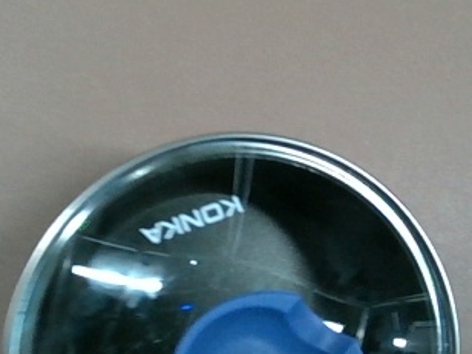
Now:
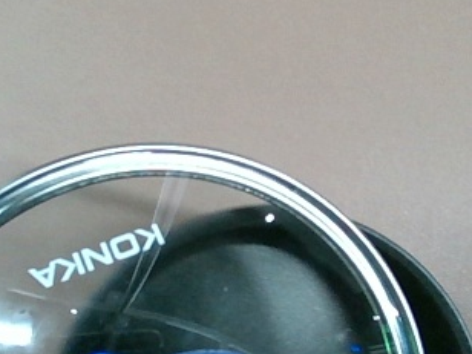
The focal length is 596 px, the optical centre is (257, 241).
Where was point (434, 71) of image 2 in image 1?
[391, 2]
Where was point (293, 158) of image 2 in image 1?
[254, 88]
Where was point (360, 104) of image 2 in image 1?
[319, 35]
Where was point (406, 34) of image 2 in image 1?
out of view
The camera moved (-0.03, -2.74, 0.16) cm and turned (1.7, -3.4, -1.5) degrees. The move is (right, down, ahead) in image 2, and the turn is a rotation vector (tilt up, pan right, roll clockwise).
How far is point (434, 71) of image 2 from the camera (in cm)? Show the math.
Same point in image 1: (391, 2)
Lens distortion: small
Without the rotation = (391, 2) rotated by (-1.7, 3.4, 1.5) degrees = (433, 23)
Shift in y = 23 - 71 = -48 px
Pixels from centre = 23 - 241 = -218 px
Depth = (focal length * move down - pixels from centre * move ahead) / shift = (596 * (-2.74) - (-218) * 0.16) / (-48) = (-1633.04 - (-34.88)) / (-48) = -1598.16 / (-48) = 33.3 cm
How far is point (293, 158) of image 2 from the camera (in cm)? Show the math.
Same point in image 1: (254, 88)
Lens distortion: small
Without the rotation = (254, 88) rotated by (-1.7, 3.4, 1.5) degrees = (293, 107)
Shift in y = 107 - 158 = -51 px
Pixels from centre = 107 - 241 = -134 px
Depth = (focal length * move down - pixels from centre * move ahead) / shift = (596 * (-2.74) - (-134) * 0.16) / (-51) = (-1633.04 - (-21.44)) / (-51) = -1611.6 / (-51) = 31.6 cm
